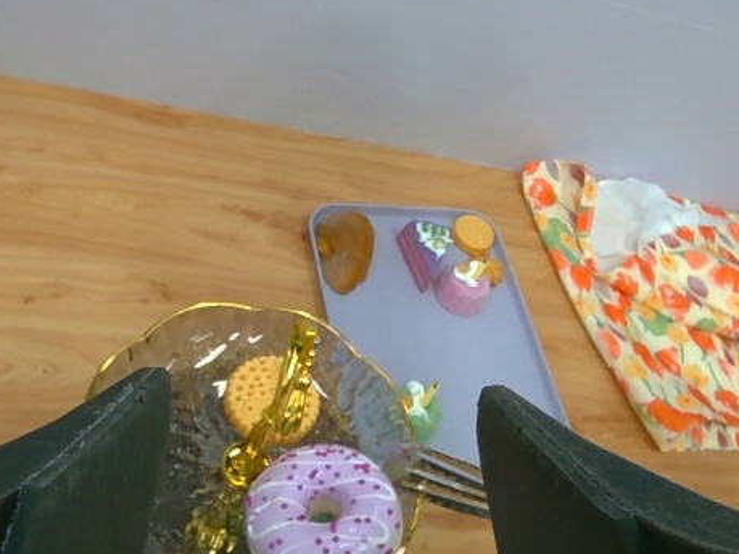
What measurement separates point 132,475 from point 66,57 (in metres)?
0.681

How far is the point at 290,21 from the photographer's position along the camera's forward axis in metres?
0.682

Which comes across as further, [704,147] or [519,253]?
[704,147]

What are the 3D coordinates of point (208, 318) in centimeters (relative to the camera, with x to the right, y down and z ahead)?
(-8.1, 2.1, 34.3)

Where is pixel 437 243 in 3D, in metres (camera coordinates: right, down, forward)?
(0.067, -0.033, 0.716)

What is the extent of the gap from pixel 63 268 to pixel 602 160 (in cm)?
63.2

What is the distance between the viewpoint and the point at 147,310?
0.604 m

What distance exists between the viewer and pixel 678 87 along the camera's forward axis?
2.595 feet

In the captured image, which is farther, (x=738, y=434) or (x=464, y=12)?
(x=738, y=434)

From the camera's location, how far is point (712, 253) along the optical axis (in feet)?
2.880

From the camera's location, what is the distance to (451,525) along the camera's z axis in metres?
0.584

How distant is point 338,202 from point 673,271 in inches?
15.92

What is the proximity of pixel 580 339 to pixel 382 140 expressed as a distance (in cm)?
31.4

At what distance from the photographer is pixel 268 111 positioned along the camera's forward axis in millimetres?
769

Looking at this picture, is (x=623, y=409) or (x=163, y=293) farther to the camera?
(x=623, y=409)

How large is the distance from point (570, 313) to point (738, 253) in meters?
0.295

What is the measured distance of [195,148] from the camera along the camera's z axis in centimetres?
72.7

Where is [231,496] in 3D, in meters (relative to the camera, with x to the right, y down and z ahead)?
(-0.064, 0.101, 0.310)

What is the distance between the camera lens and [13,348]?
0.544 meters

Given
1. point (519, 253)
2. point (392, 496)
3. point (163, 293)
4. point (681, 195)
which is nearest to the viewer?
point (392, 496)

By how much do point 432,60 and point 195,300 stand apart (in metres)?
0.347

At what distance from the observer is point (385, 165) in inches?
31.82

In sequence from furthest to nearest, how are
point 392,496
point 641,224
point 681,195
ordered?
point 681,195
point 641,224
point 392,496
